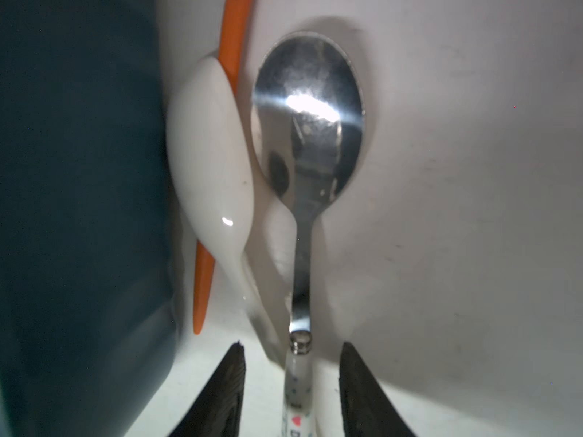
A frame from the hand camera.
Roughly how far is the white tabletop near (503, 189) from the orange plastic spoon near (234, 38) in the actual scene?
approximately 3.6 inches
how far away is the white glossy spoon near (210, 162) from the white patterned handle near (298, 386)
approximately 3.2 inches
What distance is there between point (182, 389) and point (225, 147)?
approximately 4.6 inches
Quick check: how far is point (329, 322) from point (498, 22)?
approximately 3.9 inches
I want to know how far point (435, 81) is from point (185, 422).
approximately 4.3 inches
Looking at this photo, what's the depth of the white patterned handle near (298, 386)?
approximately 3.6 inches
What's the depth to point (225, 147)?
approximately 2.9 inches
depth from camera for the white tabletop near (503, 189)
approximately 2.9 inches
